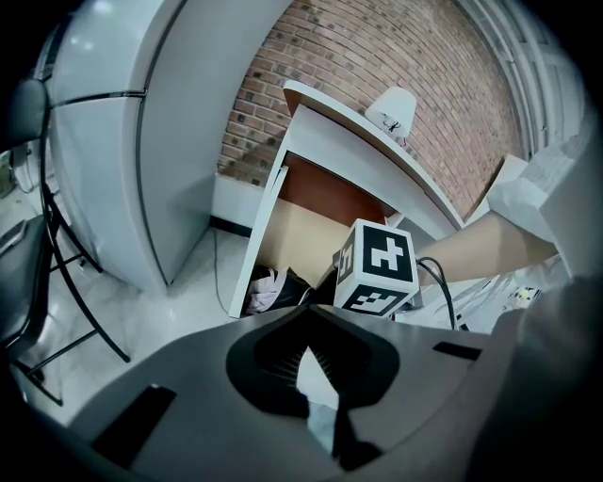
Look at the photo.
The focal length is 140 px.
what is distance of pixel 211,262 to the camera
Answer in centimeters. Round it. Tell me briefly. In camera coordinates, pixel 211,262 has a depth of 67 cm.
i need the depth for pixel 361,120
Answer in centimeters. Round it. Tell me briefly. From where the picture was taken, pixel 361,120 is about 15 cm away.
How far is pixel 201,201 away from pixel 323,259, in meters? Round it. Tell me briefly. The real-world distance between pixel 201,201 and pixel 323,259 is approximately 0.65 m.
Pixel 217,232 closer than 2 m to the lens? Yep
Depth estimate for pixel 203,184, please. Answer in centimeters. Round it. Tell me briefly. In this image, the depth of pixel 203,184 is roughly 57 cm.
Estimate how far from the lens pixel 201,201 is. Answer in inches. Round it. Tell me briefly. From the viewpoint of this photo, pixel 201,201 is 24 in away.
